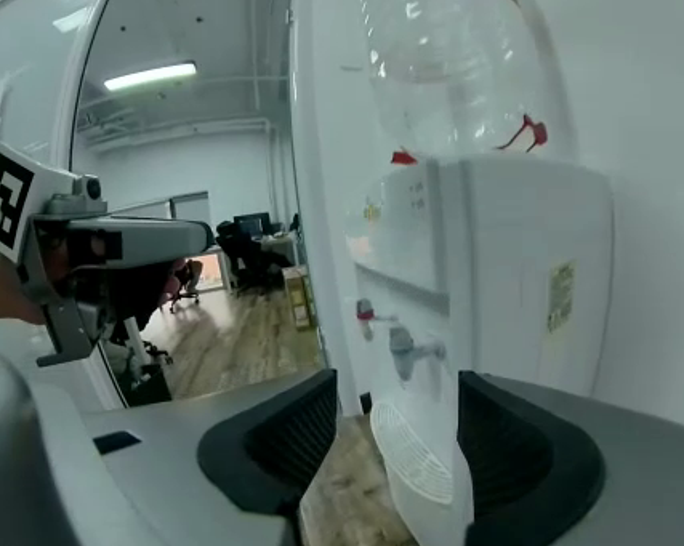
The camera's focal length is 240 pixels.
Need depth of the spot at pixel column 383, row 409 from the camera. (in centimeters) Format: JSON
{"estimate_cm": 42.9}
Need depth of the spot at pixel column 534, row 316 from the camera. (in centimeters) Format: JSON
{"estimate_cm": 16.5}
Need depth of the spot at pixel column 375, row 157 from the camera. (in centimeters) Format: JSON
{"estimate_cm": 83.9}
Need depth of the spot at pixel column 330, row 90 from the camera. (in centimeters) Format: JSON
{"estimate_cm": 77.1}
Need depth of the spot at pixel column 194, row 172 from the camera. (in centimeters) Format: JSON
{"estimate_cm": 383.1}
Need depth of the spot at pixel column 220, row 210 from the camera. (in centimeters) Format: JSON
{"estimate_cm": 401.1}
